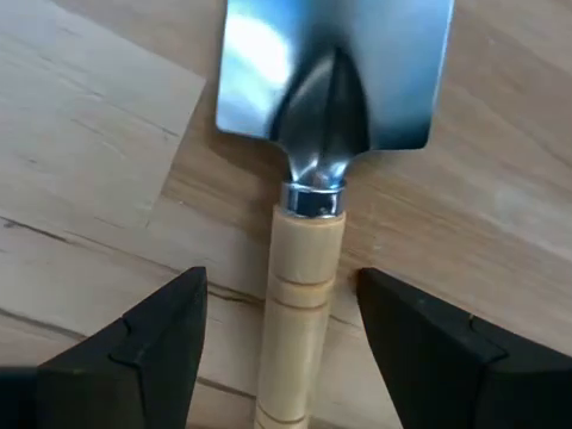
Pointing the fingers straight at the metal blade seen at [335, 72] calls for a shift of 0.6 centimetres right and 5.5 centimetres up.
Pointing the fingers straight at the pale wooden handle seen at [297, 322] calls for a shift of 0.0 centimetres right and 0.3 centimetres down.
